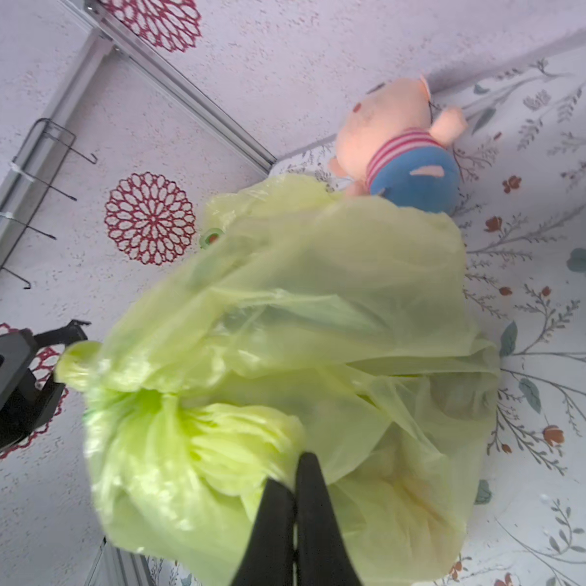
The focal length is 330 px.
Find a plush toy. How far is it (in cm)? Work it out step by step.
Location: (392, 145)
Endpoints: (341, 128), (447, 149)
Size in the image = sqrt((447 - 341)**2 + (149 - 128)**2) = 108 px
Actual size ~ 11.8 cm
Distance = focal length * actual size / size in the image = 330 * 11.8 / 108 = 36.1 cm
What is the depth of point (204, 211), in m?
0.720
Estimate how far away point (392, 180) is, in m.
0.325
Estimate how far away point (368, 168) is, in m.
0.361
